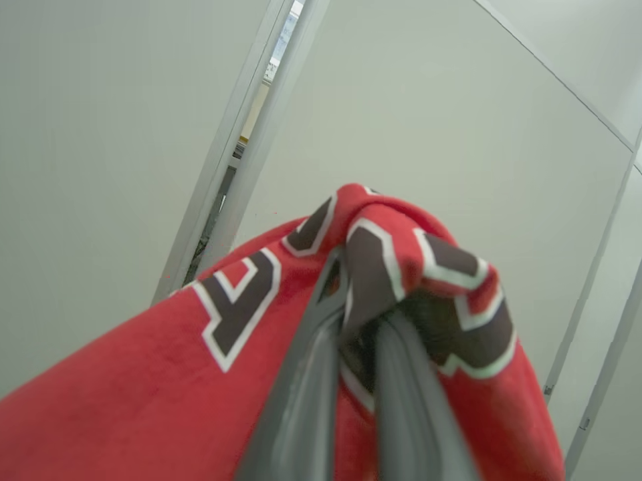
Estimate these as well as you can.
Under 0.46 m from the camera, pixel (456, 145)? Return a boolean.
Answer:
False
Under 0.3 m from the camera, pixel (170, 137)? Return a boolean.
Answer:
False
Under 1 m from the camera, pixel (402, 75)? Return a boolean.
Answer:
True
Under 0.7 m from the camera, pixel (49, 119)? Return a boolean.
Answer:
True
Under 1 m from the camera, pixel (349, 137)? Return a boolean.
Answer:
True
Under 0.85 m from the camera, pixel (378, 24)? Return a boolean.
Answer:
True
